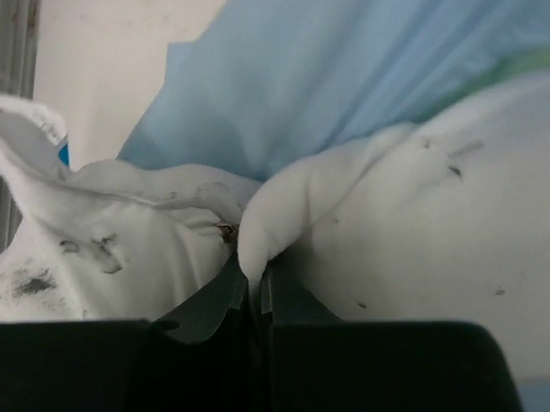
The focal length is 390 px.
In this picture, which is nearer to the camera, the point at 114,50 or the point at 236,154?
the point at 236,154

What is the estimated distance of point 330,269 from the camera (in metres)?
0.16

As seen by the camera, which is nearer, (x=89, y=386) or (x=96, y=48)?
(x=89, y=386)

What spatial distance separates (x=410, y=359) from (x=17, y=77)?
354 millimetres

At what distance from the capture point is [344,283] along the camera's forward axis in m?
0.16

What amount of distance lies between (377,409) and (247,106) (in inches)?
7.11

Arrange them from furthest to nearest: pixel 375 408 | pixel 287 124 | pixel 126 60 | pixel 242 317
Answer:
pixel 126 60, pixel 287 124, pixel 242 317, pixel 375 408

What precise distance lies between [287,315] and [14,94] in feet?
1.03

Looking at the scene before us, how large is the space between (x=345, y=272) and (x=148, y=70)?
0.679 feet

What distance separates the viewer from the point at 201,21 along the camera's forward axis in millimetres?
273

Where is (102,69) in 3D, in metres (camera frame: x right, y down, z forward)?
(-0.126, -0.099, 0.282)

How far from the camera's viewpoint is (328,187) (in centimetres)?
15.4

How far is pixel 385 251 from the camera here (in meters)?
0.16

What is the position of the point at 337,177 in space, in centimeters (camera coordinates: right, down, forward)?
(2.5, -1.1, 15.6)

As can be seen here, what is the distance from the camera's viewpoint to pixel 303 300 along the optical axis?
3.51 inches

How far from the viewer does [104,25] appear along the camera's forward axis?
0.29 metres

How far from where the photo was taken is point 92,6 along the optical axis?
29.1cm

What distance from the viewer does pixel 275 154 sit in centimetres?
19.4

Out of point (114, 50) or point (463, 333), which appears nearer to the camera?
point (463, 333)

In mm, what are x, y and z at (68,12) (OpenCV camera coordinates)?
(-158, -148, 295)

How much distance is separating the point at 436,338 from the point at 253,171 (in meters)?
0.17

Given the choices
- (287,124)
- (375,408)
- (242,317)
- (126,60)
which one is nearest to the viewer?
(375,408)

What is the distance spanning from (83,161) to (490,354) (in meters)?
0.29
